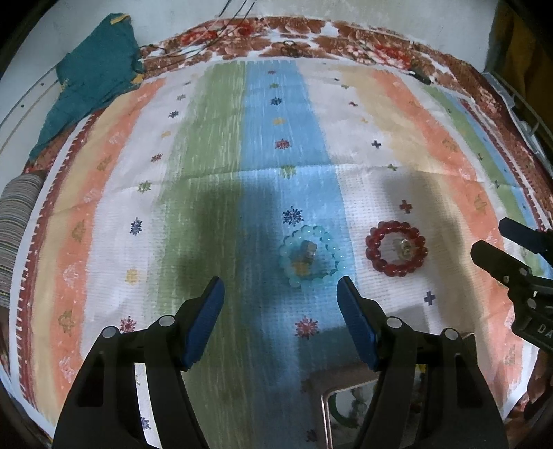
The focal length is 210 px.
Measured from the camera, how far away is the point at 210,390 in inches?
5.61

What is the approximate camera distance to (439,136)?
1.013ft

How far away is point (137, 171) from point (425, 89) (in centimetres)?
74.2

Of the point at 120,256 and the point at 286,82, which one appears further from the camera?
the point at 286,82

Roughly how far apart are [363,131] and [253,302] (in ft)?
0.946

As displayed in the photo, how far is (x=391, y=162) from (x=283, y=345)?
0.268 metres

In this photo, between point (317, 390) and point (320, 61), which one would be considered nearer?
point (317, 390)

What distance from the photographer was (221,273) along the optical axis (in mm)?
197

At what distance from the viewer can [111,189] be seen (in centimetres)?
23.9

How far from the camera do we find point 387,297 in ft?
0.619

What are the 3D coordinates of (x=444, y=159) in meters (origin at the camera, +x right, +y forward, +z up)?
(0.292, 0.279, 0.121)

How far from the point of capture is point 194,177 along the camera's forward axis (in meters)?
0.247

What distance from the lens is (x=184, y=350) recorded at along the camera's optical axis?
6.3 centimetres

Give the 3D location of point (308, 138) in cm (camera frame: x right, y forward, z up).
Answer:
(4.0, 28.1, 12.7)

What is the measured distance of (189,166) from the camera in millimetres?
256

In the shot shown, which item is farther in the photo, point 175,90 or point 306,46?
point 306,46

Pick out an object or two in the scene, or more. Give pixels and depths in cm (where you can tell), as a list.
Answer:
- teal garment (93, 73)
- dark red bead bracelet (395, 249)
- light blue bead bracelet (309, 257)
- striped pillow (15, 221)
- striped cloth (215, 145): 27.4 cm

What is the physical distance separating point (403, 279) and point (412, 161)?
185 millimetres
